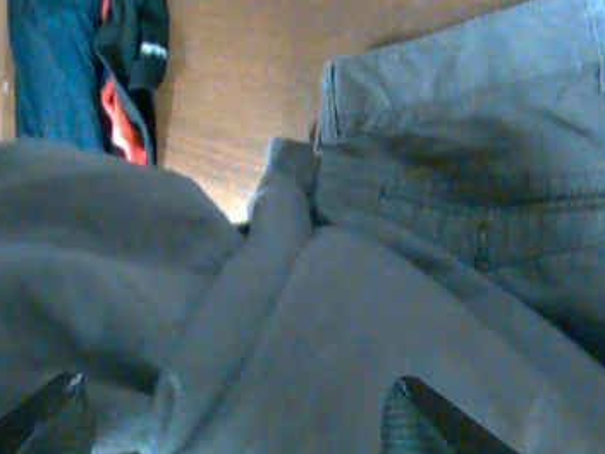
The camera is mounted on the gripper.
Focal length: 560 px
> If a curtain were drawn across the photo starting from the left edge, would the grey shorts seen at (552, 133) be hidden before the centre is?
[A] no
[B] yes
A
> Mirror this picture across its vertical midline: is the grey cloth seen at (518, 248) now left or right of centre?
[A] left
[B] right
A
